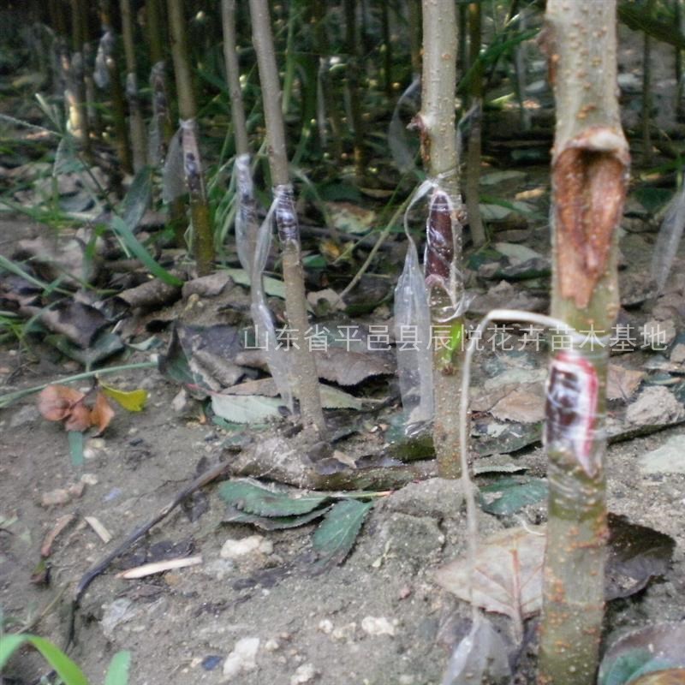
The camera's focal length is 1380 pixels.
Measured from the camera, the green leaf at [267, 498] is 60.2 centimeters away.
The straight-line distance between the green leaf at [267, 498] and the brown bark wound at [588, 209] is 23.1 centimeters.
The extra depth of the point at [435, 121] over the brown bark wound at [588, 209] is 11.2 centimeters.
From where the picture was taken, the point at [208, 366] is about 71.6 centimeters away.
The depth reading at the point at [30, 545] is 62.0 centimeters.
